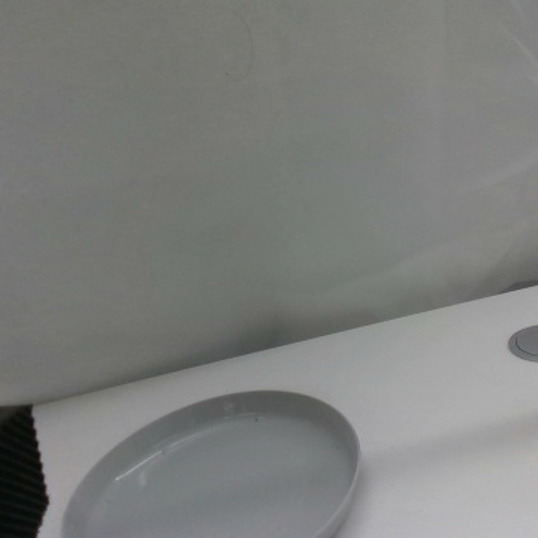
On the wrist cam picture, the grey bowl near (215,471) is away from where the fingers aim, vertically, by 0.215 m down.
The side-to-side move that centers the gripper on the grey bowl is 0.062 m left.
